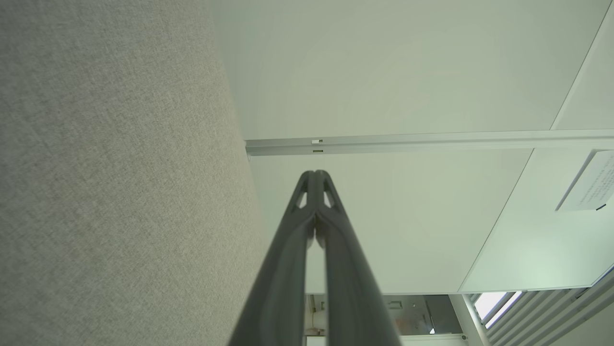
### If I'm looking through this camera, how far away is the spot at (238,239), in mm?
351 millimetres

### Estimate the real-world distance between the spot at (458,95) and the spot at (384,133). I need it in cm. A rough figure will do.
20 centimetres

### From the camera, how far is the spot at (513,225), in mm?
836 millimetres

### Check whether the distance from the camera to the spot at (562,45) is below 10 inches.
No

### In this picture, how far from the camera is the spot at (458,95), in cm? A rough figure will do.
59 centimetres

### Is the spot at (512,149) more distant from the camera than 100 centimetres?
No

